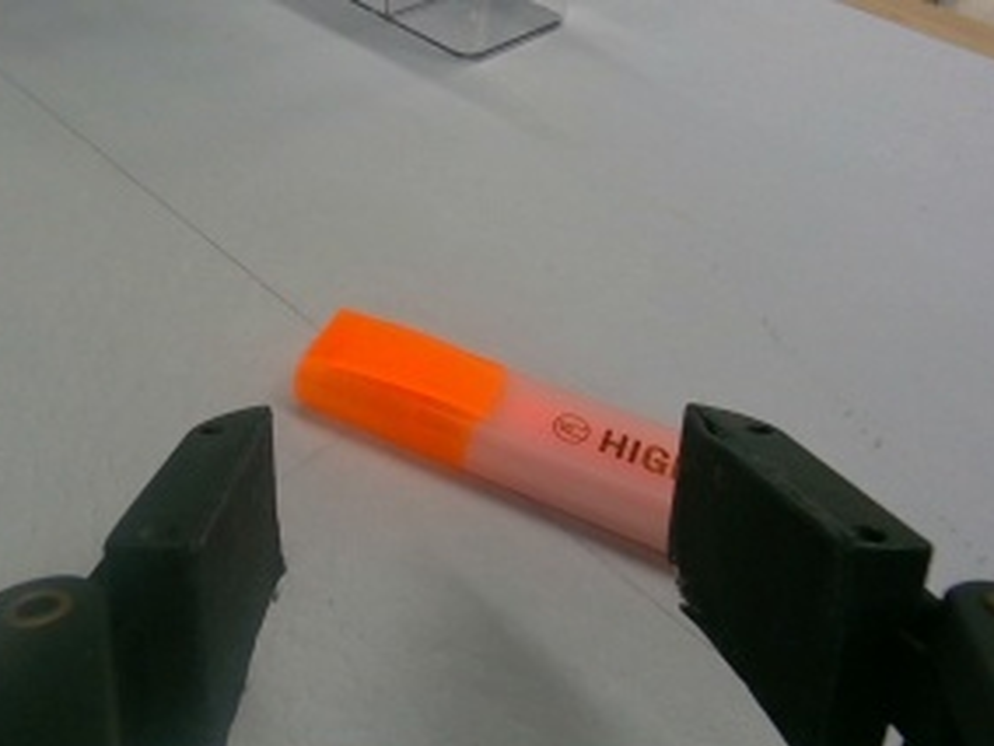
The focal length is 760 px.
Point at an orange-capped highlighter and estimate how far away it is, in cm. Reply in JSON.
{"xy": [561, 446], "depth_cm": 14.7}
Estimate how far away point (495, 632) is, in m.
0.138
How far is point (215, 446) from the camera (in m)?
0.088
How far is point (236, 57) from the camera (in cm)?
26.5
